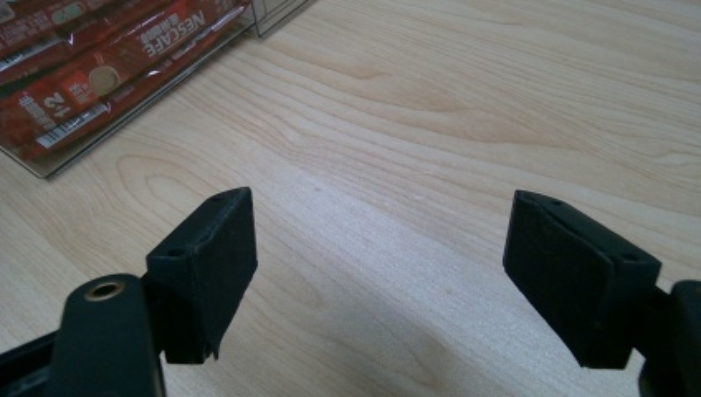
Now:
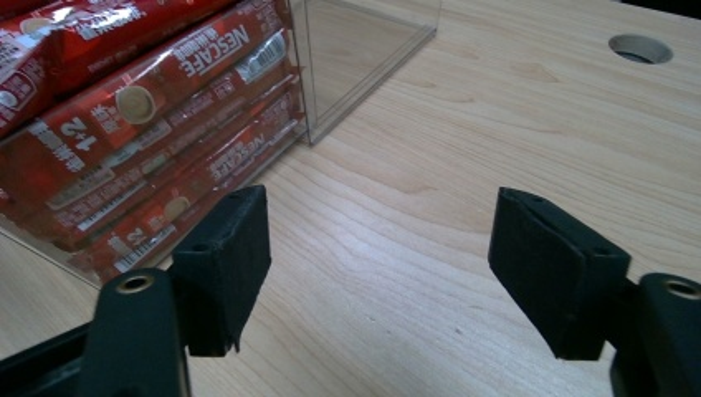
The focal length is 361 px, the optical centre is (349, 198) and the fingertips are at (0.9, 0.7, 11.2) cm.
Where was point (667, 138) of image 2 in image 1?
[628, 28]
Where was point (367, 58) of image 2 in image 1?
out of view
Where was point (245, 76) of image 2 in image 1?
out of view
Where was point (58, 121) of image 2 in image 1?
out of view
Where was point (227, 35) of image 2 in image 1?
out of view
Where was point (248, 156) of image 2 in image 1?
[187, 37]
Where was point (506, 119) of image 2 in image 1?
[466, 14]
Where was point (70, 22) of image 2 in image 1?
out of view
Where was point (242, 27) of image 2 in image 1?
out of view
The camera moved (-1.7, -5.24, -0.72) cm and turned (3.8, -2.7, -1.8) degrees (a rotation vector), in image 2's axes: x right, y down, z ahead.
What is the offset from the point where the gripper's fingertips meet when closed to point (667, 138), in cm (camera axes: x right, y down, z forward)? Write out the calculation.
Match in image 1: (628, 28)
Lens distortion: small
Corrected for the turn = (628, 28) rotated by (-3.8, 2.7, 1.8) degrees = (653, 60)
Parallax in y = 60 - 138 = -78 px
Pixels from centre = 60 - 198 = -138 px
Depth = (focal length · move down - pixels from centre · move ahead) / parallax = (361 · (-5.24) - (-138) · (-0.72)) / (-78) = (-1891.64 - 99.36) / (-78) = -1991 / (-78) = 25.5 cm
Right of the camera ≈ 22.7 cm
Down from the camera ≈ -4.3 cm
Offset = (right, down, depth) - fingertips = (22.7, -4.3, 25.5) - (0.9, 0.7, 11.2) = (21.8, -5.0, 14.3) cm
If I closed now, would that point be between the fingertips? no
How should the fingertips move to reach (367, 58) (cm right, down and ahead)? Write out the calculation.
Match in image 1: out of view, so can't triangulate
Estimated depth ≈ 30.1 cm
Right of the camera = (x - centre x) · depth / focal length = (367 - 349) · 30.1 / 361 = 1.5 cm
Down from the camera = (y - centre y) · depth / focal length = (58 - 198) · 30.1 / 361 = -11.7 cm
Offset = (right, down, depth) - fingertips = (1.5, -11.7, 30.1) - (0.9, 0.7, 11.2) = (0.6, -12.4, 18.9) cm
If I closed now, would that point be between the fingertips? no
